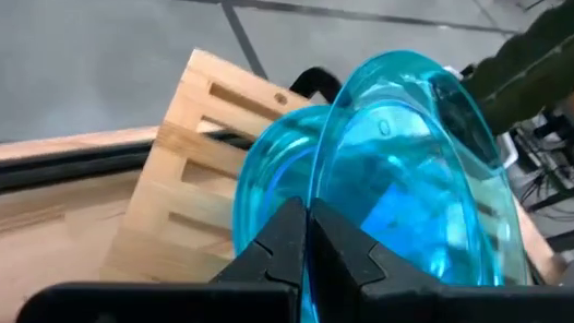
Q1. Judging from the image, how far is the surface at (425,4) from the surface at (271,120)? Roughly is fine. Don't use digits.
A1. four thousand thirty-seven millimetres

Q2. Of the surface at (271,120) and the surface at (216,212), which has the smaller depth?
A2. the surface at (216,212)

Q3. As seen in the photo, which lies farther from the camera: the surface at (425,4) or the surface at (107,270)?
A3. the surface at (425,4)

